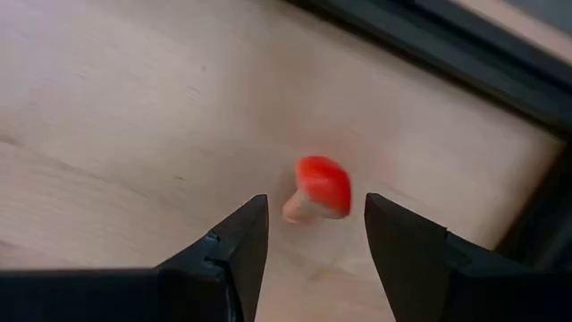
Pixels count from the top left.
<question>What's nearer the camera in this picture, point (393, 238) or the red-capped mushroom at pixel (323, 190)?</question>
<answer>Point (393, 238).</answer>
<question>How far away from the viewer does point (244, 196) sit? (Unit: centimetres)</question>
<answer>14.1cm.</answer>
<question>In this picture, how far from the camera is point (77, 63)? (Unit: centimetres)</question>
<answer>12.4cm.</answer>
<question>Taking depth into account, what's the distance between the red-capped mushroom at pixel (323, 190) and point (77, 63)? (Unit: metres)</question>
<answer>0.119m.</answer>
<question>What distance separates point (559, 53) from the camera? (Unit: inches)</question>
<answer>4.8in.</answer>
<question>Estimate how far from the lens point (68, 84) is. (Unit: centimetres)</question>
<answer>12.6cm.</answer>
